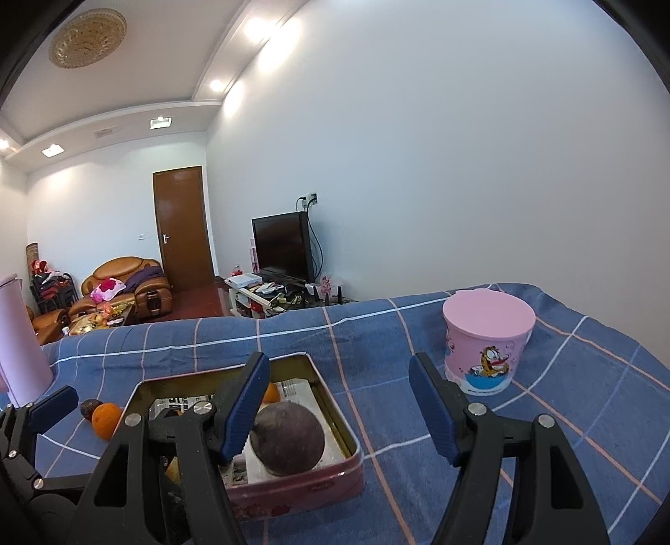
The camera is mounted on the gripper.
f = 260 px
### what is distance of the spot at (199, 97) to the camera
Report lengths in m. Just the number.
2.38

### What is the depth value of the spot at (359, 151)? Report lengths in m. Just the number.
1.22

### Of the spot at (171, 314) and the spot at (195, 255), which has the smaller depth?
spot at (171, 314)

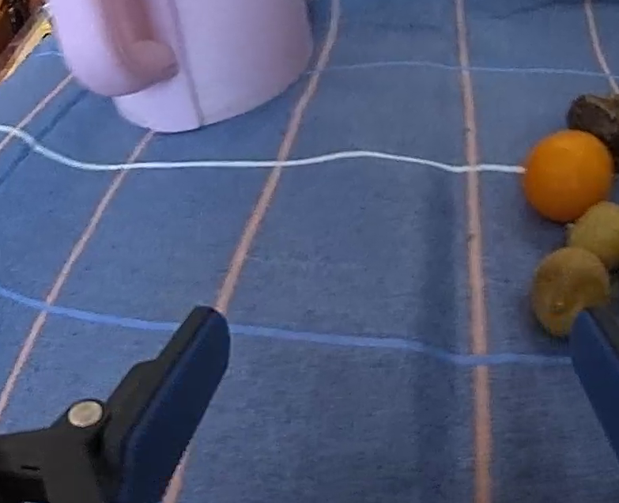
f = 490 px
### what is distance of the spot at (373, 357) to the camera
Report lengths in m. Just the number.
0.15

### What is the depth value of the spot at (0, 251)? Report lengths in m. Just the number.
0.21

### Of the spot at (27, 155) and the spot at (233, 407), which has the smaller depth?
spot at (233, 407)

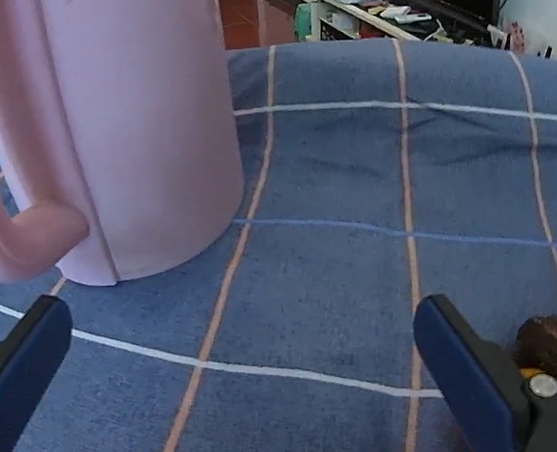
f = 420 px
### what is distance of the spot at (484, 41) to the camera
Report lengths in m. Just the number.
1.23

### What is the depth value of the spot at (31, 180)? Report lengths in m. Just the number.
0.15

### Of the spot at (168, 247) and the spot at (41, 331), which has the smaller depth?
spot at (41, 331)

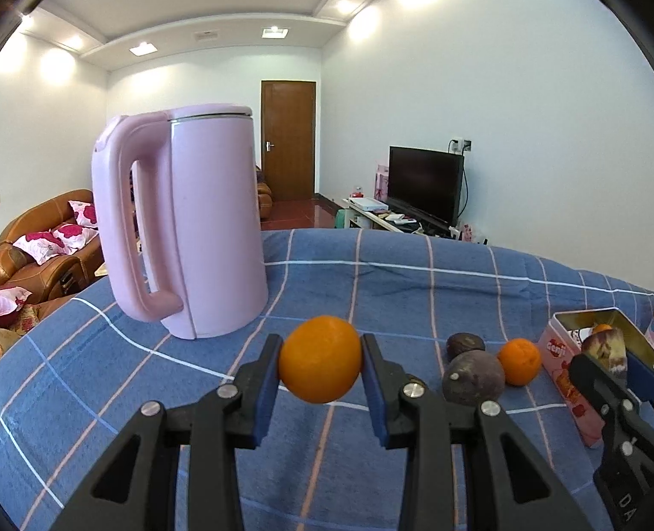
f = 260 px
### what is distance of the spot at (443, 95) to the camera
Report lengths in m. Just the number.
1.43

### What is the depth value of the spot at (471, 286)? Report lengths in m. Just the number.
0.28

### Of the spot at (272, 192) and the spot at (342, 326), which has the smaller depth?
spot at (342, 326)

